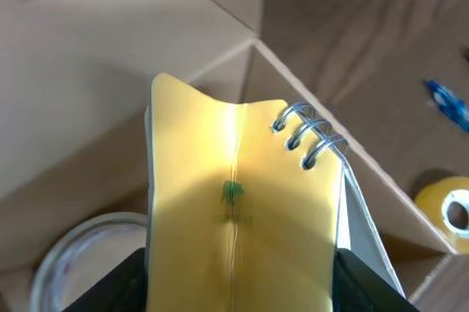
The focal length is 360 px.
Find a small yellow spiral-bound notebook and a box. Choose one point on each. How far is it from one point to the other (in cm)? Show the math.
Small yellow spiral-bound notebook: pixel (248, 174), depth ≈ 11.3 cm
Box: pixel (23, 75), depth ≈ 17.0 cm
Gap across the image ≈ 11.6 cm
Depth gap = 17.0 - 11.3 = 5.7 cm
Distance = √(gap across the image² + depth gap²) = √(11.6² + 5.7²) = 12.9 cm
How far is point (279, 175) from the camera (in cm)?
10.5
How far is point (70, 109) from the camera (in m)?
0.158
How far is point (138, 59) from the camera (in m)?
0.174
